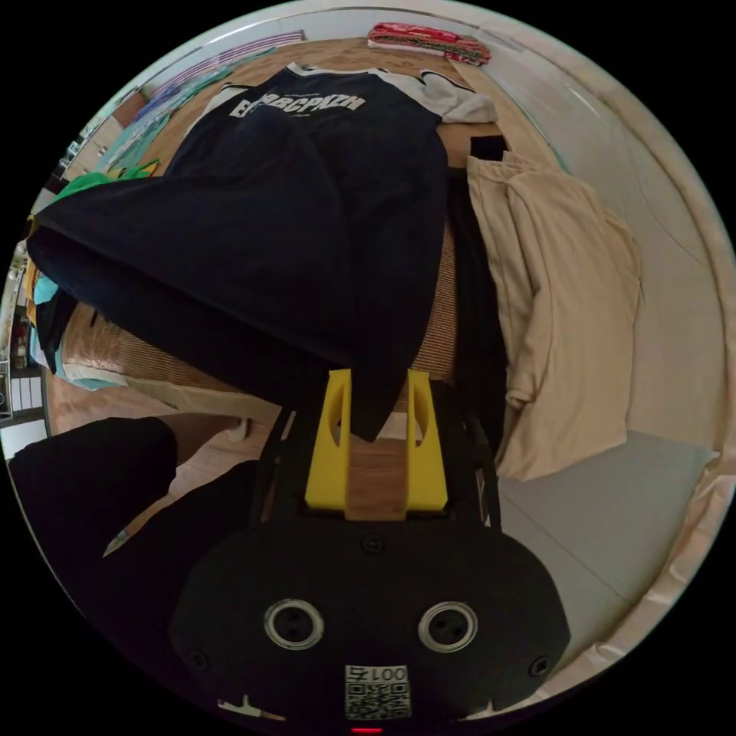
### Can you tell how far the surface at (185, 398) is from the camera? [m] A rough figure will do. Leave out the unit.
0.20

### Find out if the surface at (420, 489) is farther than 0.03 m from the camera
Yes

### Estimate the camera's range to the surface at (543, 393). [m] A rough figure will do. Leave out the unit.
0.15

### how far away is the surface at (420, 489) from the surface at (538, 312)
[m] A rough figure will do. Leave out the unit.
0.19

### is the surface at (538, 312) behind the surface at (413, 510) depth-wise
Yes

